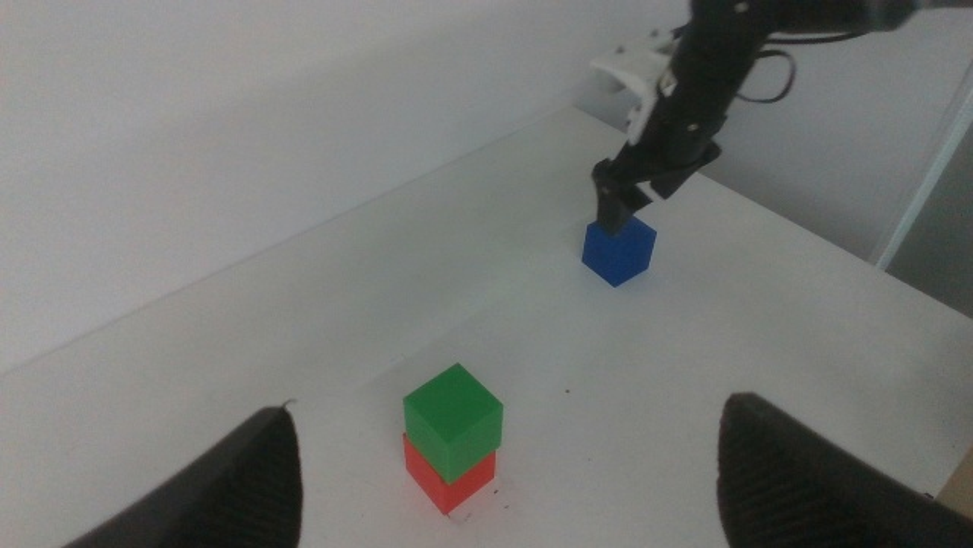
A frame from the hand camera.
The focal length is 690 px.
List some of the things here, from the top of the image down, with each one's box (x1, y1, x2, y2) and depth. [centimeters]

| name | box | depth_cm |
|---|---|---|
| green cube | [404, 364, 503, 484] | 45.8 |
| red cube | [403, 434, 496, 515] | 49.9 |

